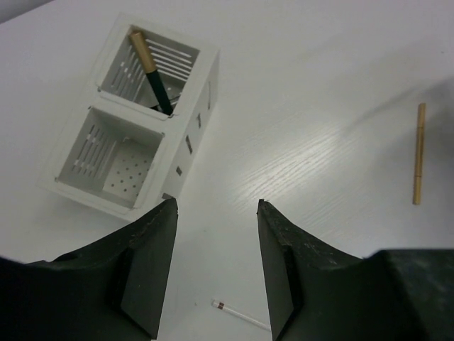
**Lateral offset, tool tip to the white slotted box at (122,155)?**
0.13 m to the left

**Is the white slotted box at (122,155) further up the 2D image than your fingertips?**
yes

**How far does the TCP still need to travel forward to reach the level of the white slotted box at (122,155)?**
approximately 0.17 m

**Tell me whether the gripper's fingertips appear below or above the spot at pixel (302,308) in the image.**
above

